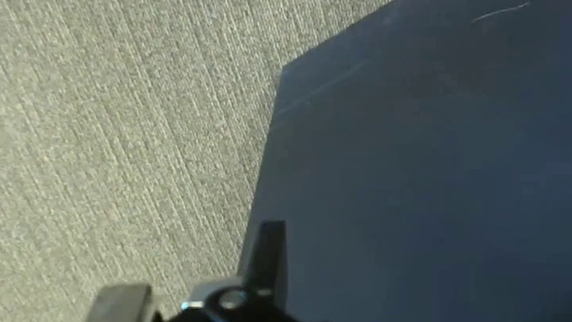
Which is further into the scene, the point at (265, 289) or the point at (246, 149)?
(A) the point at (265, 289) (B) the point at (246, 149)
(B) the point at (246, 149)
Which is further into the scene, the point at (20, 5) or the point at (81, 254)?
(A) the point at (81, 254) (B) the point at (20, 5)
(A) the point at (81, 254)
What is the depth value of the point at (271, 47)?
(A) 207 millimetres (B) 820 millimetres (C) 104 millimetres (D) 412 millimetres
(B) 820 millimetres
